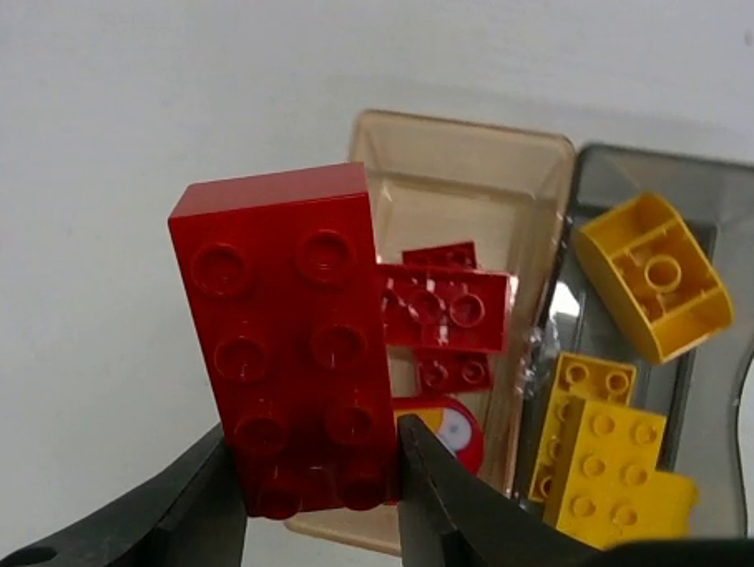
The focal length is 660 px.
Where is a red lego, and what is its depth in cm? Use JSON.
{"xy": [274, 248], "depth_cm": 10.6}
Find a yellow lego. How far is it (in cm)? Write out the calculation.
Position in the image: (648, 268)
Edges: (612, 210), (695, 344)
Size in pixels = √((695 - 612)² + (344 - 210)²) = 158 px
True size ≈ 6.1 cm
Depth = focal length × true size / size in pixels = 660 × 6.1 / 158 = 25.5 cm
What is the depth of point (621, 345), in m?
0.284
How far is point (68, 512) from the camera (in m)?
0.323
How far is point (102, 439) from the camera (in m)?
0.321
